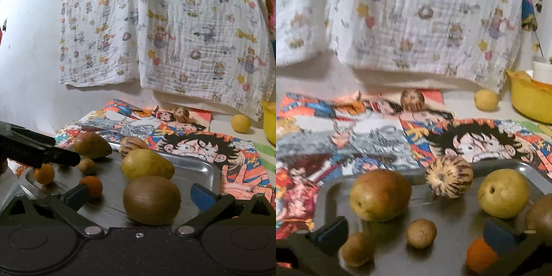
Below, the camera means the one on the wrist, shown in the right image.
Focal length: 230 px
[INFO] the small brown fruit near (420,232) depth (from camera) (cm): 18.8
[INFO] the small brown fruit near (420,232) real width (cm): 2.6
